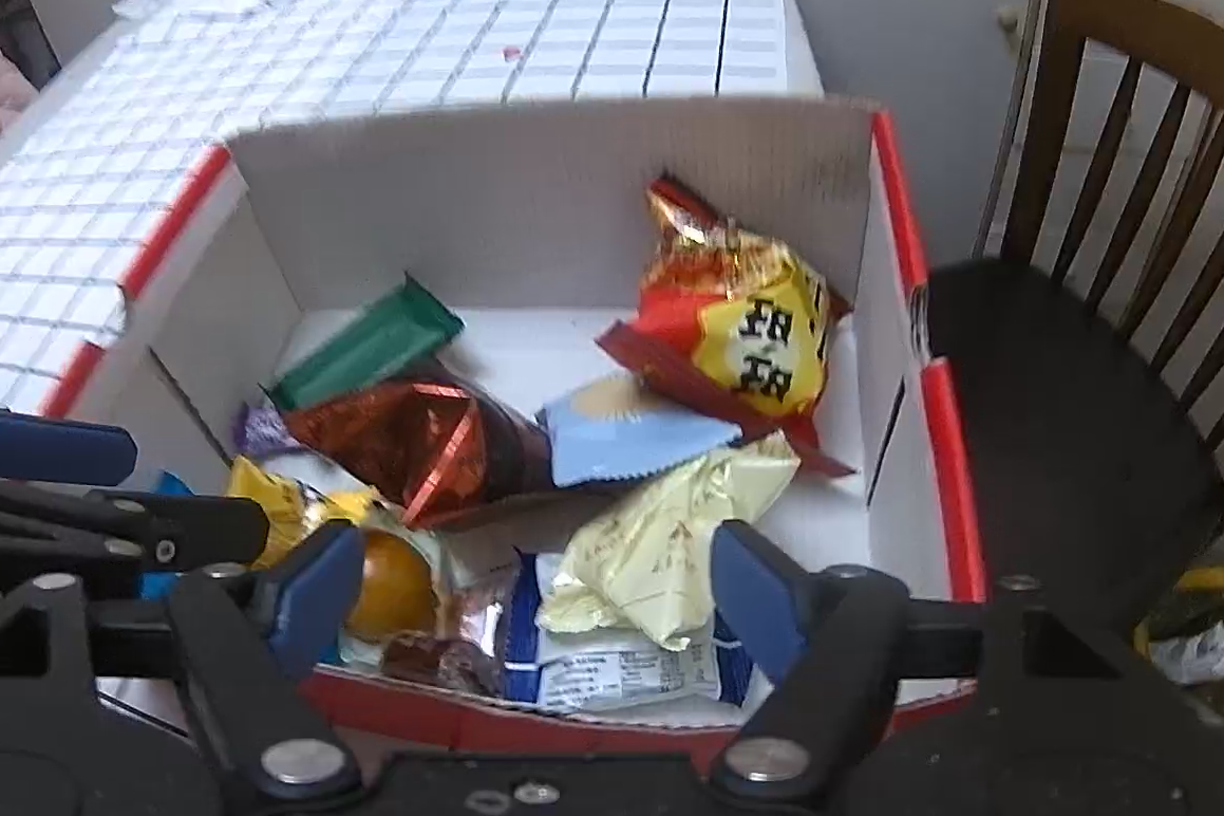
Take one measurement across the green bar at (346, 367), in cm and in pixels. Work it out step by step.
Real size ≈ 8.5 cm
Edges: (282, 412), (441, 302)
Size in pixels = √((441 − 282)² + (412 − 302)²) = 193 px
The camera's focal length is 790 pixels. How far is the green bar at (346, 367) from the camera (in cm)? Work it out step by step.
Depth = focal length × real size / size in pixels = 790 × 8.5 / 193 = 34.8 cm
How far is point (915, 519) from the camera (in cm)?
19.2
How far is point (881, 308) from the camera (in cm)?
25.9
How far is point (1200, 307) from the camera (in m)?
0.56
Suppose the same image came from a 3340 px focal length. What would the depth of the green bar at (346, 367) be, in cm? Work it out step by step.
Depth = focal length × real size / size in pixels = 3340 × 8.5 / 193 = 147.1 cm
